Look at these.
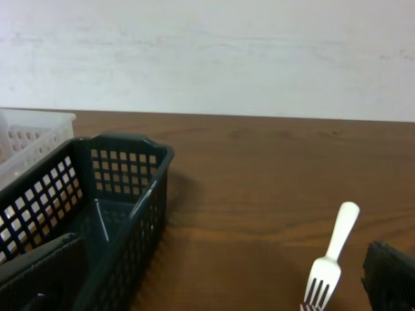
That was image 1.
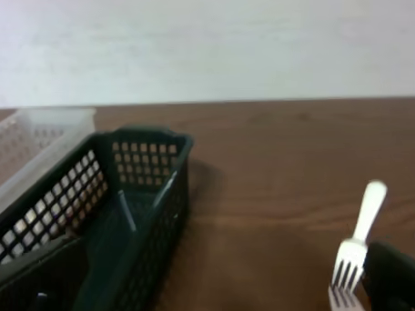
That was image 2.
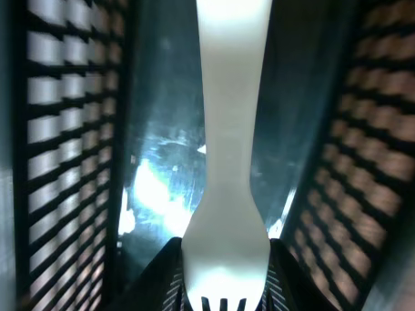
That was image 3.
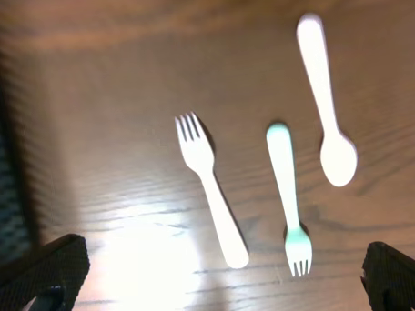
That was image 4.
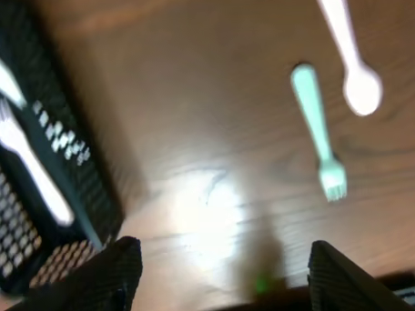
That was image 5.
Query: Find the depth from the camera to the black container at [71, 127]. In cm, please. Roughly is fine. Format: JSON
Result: {"result_cm": 31}
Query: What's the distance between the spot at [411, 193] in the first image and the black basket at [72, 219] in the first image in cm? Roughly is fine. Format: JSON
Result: {"result_cm": 44}
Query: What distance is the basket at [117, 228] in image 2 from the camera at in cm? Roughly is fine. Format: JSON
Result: {"result_cm": 34}
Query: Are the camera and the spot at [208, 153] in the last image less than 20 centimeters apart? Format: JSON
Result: {"result": false}
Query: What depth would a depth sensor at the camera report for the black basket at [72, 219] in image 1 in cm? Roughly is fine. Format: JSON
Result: {"result_cm": 36}
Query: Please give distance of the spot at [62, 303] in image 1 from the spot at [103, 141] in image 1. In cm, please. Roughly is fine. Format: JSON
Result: {"result_cm": 28}
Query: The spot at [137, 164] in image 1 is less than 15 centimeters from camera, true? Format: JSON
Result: {"result": false}
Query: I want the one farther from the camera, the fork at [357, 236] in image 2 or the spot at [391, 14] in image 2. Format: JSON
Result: {"result": "spot at [391, 14] in image 2"}
